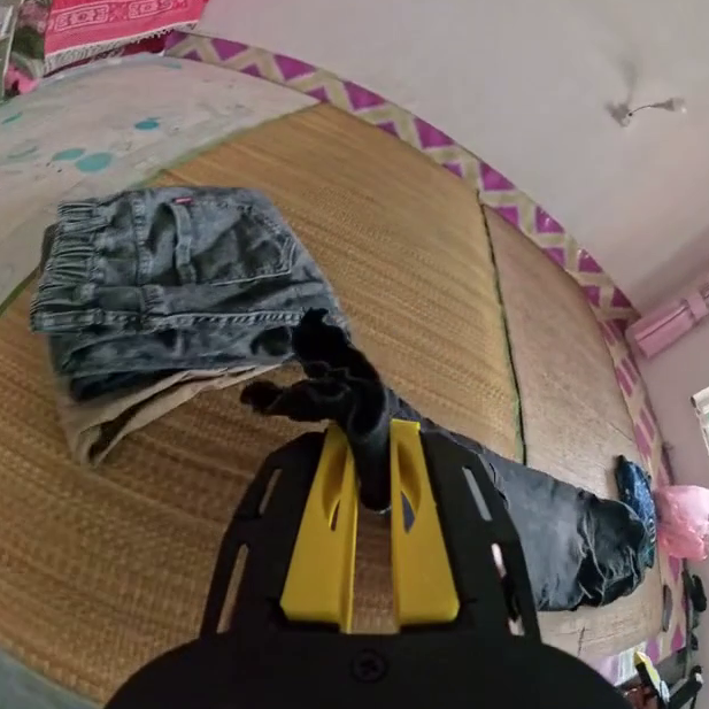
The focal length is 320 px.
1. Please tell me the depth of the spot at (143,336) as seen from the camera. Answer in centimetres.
Around 31.5 cm
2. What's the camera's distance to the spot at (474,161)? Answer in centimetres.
Around 159.4 cm
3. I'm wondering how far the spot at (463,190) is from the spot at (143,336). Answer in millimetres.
Around 1725 mm
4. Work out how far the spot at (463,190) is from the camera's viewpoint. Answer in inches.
Around 62.3 in
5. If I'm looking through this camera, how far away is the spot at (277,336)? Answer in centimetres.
Around 43.3 cm
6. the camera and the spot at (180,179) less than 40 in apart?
Yes
